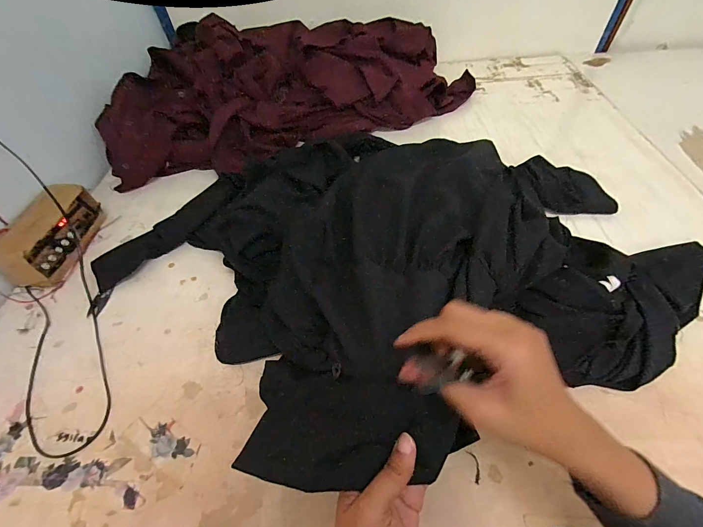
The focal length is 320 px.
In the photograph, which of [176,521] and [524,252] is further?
[524,252]

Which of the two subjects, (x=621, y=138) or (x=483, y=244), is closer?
(x=483, y=244)

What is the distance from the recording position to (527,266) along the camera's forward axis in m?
0.433

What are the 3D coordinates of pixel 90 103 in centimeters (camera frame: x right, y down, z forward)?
(-58.4, -35.6, 71.0)

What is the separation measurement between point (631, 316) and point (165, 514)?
58.9 centimetres

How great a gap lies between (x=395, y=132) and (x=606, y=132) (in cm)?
45.0

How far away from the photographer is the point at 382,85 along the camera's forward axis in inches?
29.49

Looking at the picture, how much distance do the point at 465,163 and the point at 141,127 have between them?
655 mm

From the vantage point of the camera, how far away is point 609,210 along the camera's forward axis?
1.861 feet

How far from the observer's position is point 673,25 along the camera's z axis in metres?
0.934

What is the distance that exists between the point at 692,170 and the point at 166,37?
1.349 meters

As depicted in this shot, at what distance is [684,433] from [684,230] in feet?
1.142

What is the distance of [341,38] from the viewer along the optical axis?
0.863 metres

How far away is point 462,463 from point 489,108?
2.623 ft

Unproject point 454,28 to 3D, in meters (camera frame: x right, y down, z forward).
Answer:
(0.298, -0.685, 0.953)

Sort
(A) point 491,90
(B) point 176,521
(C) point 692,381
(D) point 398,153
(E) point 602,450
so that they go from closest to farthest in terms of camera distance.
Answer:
(E) point 602,450 < (B) point 176,521 < (C) point 692,381 < (D) point 398,153 < (A) point 491,90

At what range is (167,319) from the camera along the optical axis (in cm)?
48.8

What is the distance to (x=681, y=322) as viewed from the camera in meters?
0.419

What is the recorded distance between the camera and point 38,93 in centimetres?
60.5

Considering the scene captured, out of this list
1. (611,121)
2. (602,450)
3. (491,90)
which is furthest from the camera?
(491,90)

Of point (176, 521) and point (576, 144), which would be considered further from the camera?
point (576, 144)

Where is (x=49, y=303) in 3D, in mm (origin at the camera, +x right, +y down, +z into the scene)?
(-485, 65, 504)

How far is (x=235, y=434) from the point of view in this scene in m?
0.383
